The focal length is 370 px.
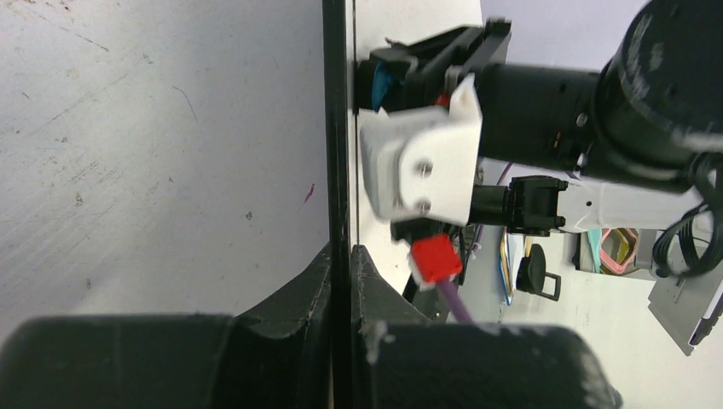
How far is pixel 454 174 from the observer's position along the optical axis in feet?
0.504

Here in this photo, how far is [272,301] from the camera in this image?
0.288 ft

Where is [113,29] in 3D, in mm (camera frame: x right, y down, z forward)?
(-100, -73, 148)

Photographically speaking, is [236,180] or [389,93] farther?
[389,93]

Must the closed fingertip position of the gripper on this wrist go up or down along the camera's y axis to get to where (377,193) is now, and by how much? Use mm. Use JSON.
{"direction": "up", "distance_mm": 23}

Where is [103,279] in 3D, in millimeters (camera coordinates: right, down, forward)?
(-106, 29, 151)

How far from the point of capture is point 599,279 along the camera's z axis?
2484 millimetres

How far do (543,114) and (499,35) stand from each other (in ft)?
0.218

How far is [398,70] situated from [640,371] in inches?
105.28

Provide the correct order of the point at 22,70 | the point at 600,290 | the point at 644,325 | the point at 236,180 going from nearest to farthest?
the point at 22,70 → the point at 236,180 → the point at 644,325 → the point at 600,290

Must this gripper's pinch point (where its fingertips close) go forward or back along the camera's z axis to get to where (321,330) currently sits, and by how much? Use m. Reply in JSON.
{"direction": "back", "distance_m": 0.074}

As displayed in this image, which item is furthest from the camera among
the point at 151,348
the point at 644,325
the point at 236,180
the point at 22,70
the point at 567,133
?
the point at 644,325

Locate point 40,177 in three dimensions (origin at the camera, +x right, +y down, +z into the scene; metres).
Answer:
(-0.115, -0.011, 0.131)

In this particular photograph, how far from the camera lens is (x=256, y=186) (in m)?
0.219

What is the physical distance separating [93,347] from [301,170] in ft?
0.731

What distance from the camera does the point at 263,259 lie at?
0.228 m

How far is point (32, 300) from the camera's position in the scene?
0.431 ft

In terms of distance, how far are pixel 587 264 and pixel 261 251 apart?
2897mm

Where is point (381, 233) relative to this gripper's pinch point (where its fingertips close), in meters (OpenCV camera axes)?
(0.026, 0.007, 0.208)

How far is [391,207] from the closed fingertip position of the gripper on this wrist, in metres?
0.028

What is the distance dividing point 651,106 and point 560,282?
8.988ft

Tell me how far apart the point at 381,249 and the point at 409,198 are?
0.209 m

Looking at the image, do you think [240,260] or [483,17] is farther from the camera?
[483,17]

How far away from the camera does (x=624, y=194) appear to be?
0.418 metres

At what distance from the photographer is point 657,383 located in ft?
6.740

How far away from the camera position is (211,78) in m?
0.187

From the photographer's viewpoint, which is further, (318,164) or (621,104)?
(318,164)
